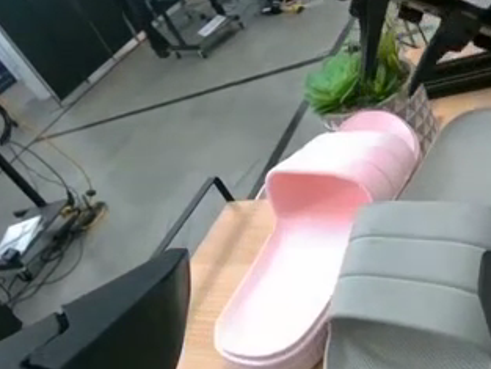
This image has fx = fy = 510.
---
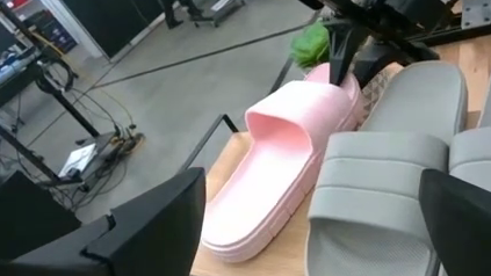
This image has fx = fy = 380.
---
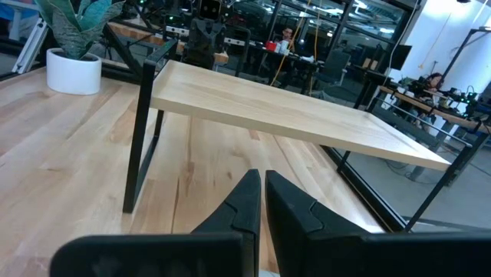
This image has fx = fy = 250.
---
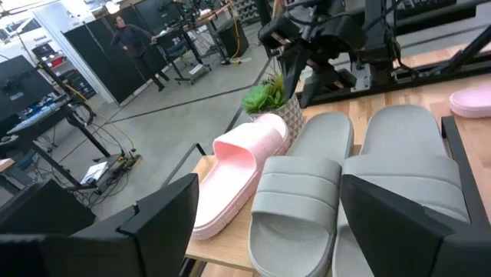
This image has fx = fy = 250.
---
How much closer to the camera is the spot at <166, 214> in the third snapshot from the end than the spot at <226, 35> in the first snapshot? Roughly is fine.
4.4 m.

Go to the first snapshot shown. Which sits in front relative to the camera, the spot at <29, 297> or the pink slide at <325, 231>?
The pink slide at <325, 231>.

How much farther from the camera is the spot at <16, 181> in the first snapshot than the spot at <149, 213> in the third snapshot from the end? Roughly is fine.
3.3 m.

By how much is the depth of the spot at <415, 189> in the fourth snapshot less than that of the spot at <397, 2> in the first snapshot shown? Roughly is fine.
0.2 m.

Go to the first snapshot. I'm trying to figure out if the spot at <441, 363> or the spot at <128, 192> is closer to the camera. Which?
The spot at <441, 363>.

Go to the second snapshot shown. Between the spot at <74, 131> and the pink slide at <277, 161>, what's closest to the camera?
The pink slide at <277, 161>.

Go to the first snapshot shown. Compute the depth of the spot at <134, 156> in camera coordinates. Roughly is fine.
Around 3.5 m.

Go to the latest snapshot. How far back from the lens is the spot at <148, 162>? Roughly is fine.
Around 2.8 m.

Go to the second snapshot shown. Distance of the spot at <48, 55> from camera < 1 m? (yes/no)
No.

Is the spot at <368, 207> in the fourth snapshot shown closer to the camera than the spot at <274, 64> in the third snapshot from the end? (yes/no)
Yes.

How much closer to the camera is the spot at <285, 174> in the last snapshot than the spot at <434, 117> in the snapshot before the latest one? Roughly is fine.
2.7 m.

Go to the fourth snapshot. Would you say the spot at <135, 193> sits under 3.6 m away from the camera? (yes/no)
Yes.

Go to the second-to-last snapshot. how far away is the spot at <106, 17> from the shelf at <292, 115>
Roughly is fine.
Around 0.5 m.

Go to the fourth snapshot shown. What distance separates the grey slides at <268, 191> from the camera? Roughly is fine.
Around 0.3 m.

